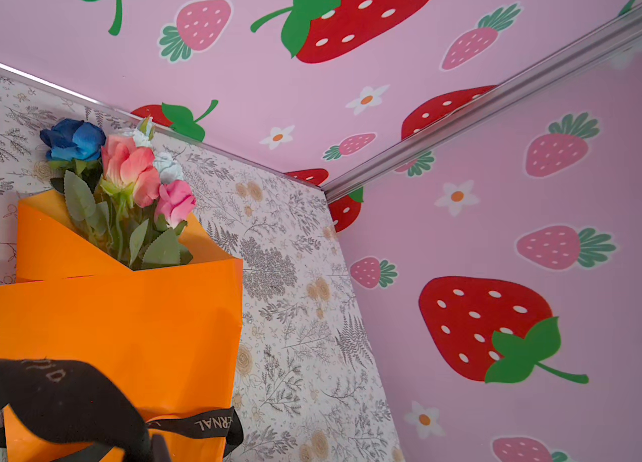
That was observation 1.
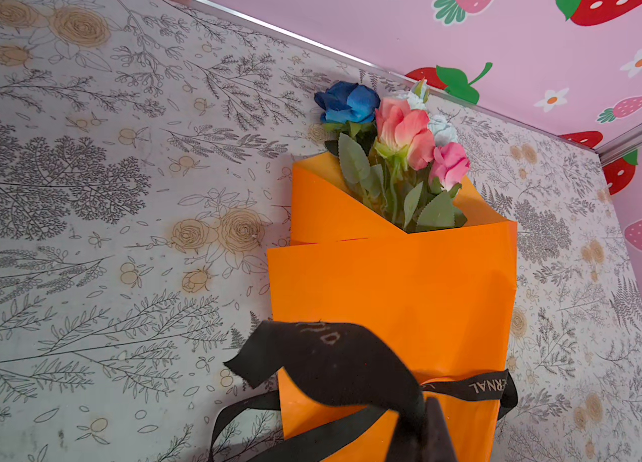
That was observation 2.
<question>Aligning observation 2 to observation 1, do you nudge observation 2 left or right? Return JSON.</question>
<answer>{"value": "left"}</answer>
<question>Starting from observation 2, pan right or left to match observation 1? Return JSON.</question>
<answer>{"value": "right"}</answer>
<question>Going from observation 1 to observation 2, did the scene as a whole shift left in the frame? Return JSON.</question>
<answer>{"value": "no"}</answer>
